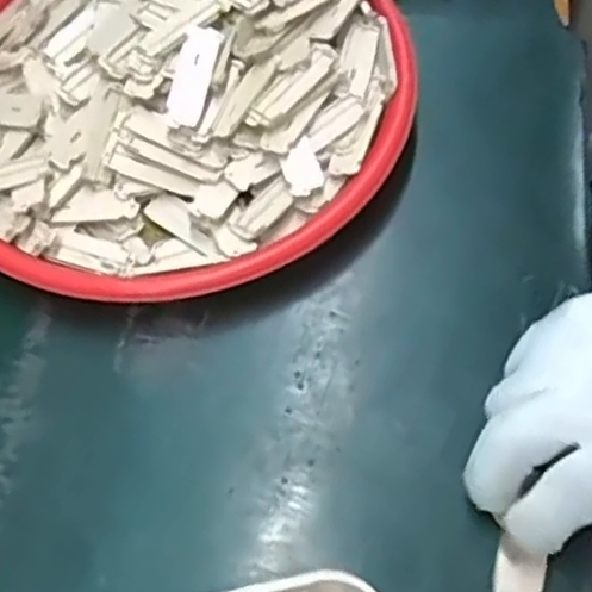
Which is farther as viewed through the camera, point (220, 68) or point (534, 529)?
point (220, 68)

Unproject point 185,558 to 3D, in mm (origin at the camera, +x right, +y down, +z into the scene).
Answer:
(-51, 117, 375)

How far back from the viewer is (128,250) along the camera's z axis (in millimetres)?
438

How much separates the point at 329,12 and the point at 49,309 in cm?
23.5

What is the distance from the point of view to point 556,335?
0.354m

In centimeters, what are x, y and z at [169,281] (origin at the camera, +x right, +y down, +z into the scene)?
(-6.5, -0.8, 41.0)

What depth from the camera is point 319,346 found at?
1.367 feet

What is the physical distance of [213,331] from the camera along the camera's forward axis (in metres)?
0.421

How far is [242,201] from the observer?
17.48 inches

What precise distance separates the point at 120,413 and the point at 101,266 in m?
0.080

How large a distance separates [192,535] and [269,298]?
0.124m

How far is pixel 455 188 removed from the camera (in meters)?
0.454

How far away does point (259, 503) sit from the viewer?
1.260 ft

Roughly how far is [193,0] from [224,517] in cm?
28.7

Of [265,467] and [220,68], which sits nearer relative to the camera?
[265,467]

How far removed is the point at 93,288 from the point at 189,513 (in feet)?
0.392

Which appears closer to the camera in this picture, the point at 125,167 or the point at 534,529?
the point at 534,529

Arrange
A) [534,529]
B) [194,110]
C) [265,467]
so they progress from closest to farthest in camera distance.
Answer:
[534,529] → [265,467] → [194,110]

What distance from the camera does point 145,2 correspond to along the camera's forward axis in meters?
0.462

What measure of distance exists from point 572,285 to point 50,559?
0.287 m

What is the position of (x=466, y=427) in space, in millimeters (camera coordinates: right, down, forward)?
(81, 62, 398)

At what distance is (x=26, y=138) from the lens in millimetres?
442

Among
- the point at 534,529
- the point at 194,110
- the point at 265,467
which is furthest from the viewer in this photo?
the point at 194,110
